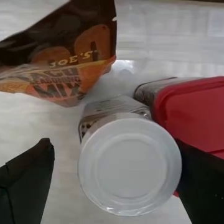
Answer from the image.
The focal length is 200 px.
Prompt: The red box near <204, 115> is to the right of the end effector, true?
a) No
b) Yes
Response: b)

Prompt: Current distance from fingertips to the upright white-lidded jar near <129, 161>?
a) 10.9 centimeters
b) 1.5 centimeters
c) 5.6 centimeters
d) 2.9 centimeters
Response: d)

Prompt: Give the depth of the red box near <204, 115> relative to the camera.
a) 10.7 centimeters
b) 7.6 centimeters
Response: a)

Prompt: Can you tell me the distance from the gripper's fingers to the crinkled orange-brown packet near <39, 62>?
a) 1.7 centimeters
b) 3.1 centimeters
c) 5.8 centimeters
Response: c)

